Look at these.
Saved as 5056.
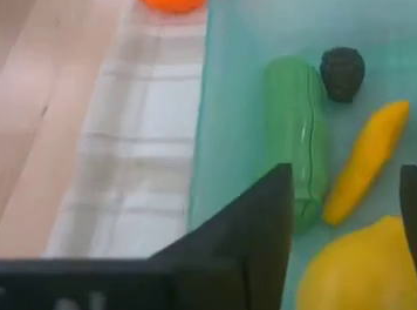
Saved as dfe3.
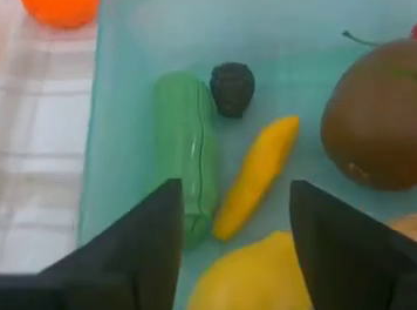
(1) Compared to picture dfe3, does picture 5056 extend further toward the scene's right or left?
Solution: left
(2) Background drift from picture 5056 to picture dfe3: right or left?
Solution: left
